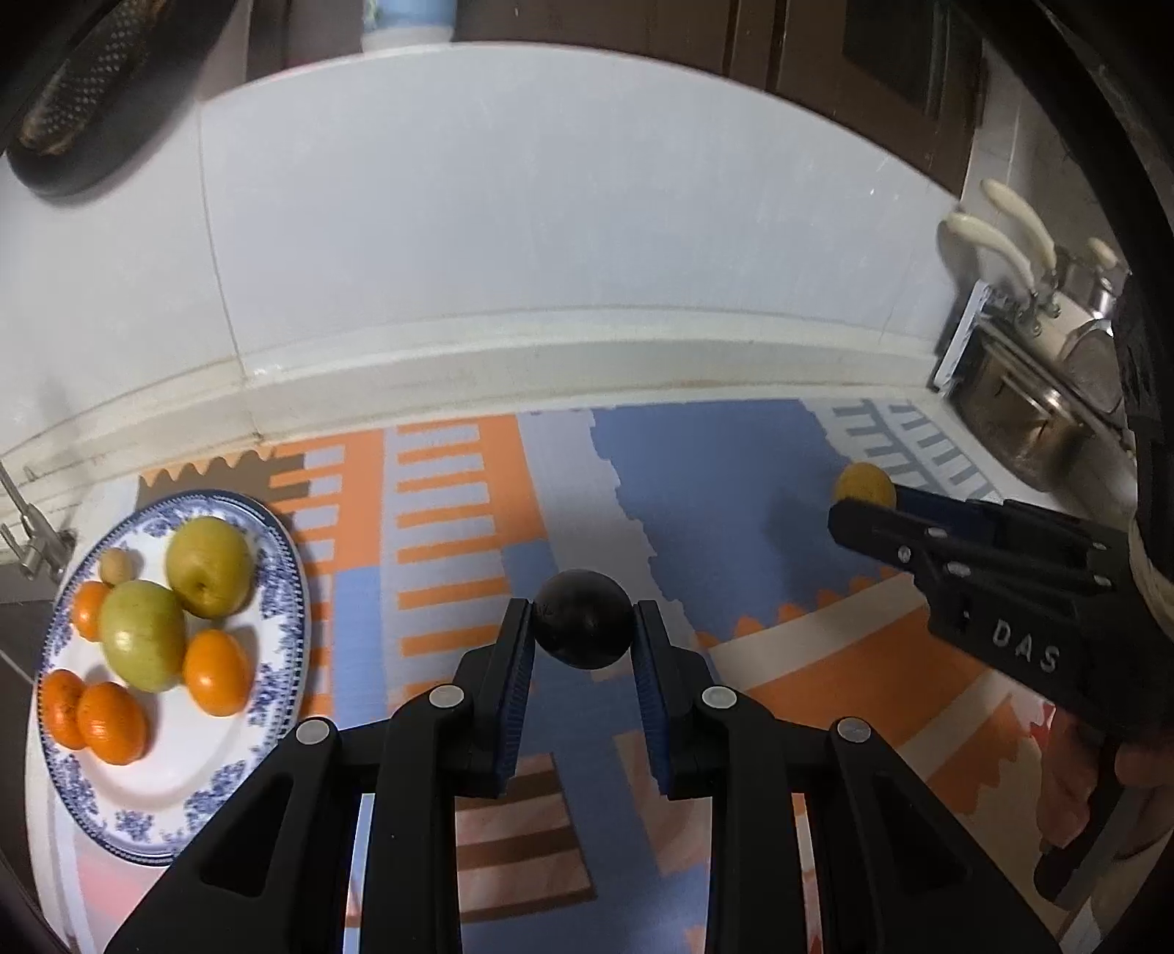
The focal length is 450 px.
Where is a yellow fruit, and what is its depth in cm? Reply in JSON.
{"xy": [865, 481], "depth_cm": 15.9}
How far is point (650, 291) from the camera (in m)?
0.302
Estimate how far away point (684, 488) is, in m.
0.266
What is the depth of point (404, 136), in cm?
18.0
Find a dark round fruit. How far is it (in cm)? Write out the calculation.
Location: (582, 618)
Endpoints: (577, 668), (588, 570)
Span in the image = sqrt((588 - 577)^2 + (668 - 570)^2) = 99 px
Physical span ≈ 2.6 cm
Depth = focal length * physical span / span in the image = 450 * 2.6 / 99 = 11.8 cm
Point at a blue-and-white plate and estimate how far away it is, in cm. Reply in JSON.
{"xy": [287, 587], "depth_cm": 17.6}
